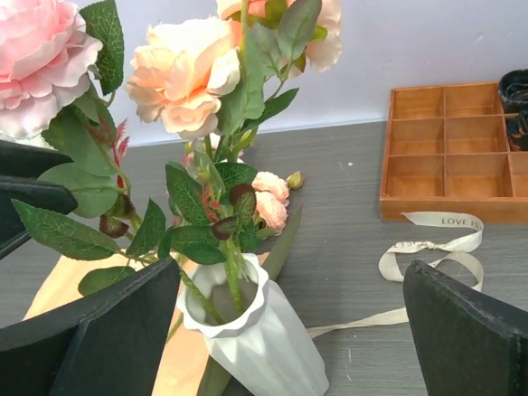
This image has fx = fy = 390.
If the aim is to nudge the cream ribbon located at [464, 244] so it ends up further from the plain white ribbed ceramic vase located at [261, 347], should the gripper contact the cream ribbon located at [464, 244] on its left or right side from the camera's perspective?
Left
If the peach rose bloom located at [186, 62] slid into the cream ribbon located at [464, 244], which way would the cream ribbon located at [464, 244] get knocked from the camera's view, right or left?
Right
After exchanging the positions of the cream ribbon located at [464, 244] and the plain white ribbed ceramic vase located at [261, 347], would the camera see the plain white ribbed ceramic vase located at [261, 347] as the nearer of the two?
No
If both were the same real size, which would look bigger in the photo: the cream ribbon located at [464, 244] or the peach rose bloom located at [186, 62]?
The peach rose bloom
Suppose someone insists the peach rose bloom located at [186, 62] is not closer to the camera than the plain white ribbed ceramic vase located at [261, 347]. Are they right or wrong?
Wrong
